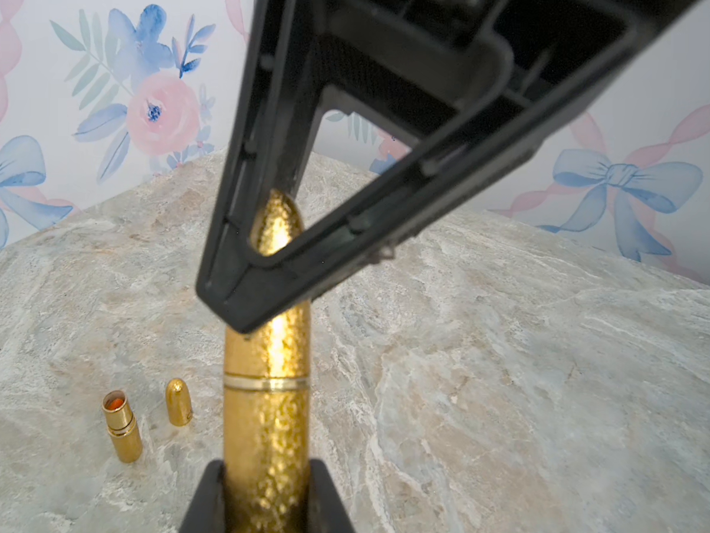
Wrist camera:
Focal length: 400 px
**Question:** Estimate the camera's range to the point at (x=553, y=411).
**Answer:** 15.2 inches

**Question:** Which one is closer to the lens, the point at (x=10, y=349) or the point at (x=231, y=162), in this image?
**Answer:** The point at (x=231, y=162)

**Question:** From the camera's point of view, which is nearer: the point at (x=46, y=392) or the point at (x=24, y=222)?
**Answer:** The point at (x=46, y=392)

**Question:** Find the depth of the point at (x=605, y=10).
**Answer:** 2.4 inches

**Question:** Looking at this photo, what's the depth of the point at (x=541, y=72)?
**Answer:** 2.6 inches

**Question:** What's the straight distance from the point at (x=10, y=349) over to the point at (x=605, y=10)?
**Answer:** 17.5 inches

